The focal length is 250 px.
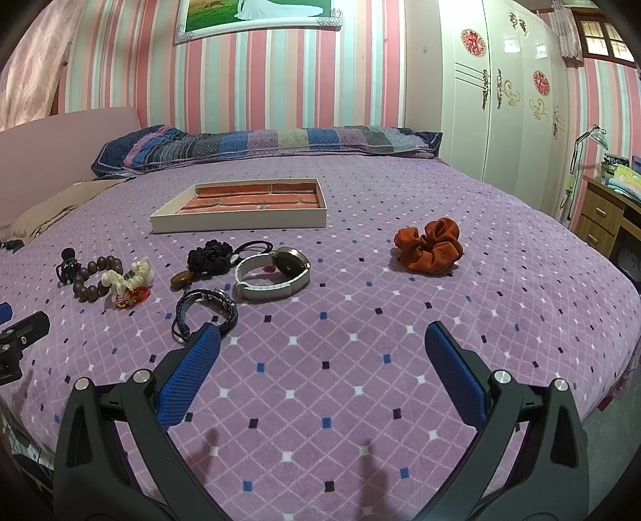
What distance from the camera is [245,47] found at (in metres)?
1.350

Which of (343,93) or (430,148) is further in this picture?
(343,93)

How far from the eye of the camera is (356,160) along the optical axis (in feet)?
3.641

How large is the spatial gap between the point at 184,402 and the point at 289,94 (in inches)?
78.89

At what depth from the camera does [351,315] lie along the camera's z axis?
0.230m

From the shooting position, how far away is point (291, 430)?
0.467 feet

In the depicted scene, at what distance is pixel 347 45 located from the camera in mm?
1408

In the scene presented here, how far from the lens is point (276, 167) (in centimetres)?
91.5

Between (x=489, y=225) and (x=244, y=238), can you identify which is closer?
(x=244, y=238)

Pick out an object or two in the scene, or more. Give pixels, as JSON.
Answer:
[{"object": "braided bracelet", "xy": [204, 311]}, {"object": "wooden desk", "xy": [609, 216]}]

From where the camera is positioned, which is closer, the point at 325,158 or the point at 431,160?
the point at 325,158

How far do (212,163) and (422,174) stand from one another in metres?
1.005

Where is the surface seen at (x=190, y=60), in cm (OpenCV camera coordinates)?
(-104.5, -156.8, 132.3)

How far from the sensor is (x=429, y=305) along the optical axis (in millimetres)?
233

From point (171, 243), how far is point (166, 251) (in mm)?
34

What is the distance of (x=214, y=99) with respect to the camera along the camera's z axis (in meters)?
1.545

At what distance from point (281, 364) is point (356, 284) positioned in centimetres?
12.6

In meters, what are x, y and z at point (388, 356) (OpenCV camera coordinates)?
(0.058, 0.086, 0.193)
